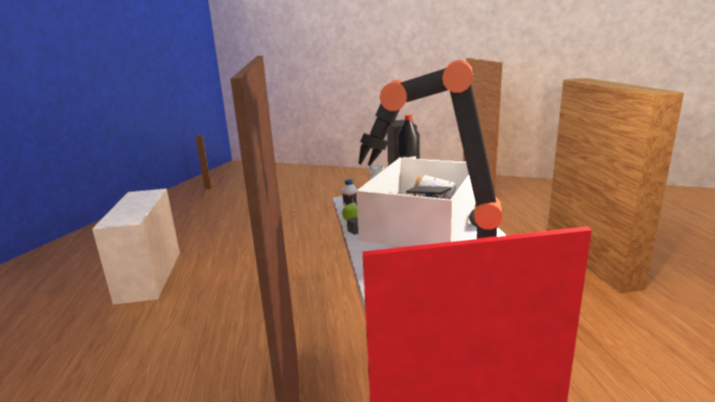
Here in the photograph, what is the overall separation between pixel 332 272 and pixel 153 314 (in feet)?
3.40

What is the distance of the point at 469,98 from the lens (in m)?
1.14

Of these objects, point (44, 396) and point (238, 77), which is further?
point (44, 396)

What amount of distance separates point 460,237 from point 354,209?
376mm

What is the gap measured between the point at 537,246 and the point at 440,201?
0.34 meters

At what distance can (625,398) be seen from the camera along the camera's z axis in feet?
5.94

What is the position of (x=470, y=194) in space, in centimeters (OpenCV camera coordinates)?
(38.5, -2.1, 157.5)

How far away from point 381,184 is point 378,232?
0.23 meters

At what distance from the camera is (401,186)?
181.3cm

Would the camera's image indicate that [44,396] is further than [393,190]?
Yes

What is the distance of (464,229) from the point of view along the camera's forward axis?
5.047 ft

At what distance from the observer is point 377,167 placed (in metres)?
1.80

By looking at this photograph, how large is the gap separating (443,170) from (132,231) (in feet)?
5.75

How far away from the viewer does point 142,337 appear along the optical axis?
2335mm

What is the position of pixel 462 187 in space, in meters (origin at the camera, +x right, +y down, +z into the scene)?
(0.328, -0.041, 1.441)

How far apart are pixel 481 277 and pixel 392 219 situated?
1.378ft

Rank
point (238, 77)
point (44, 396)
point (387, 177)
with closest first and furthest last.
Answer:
point (238, 77) → point (387, 177) → point (44, 396)

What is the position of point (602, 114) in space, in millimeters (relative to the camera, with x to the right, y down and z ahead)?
(1320, -465, 2511)

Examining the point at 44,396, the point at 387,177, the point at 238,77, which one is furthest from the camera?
the point at 44,396

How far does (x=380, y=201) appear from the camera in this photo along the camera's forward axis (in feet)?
4.66

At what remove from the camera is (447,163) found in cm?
170.4

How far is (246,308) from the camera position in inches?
99.97
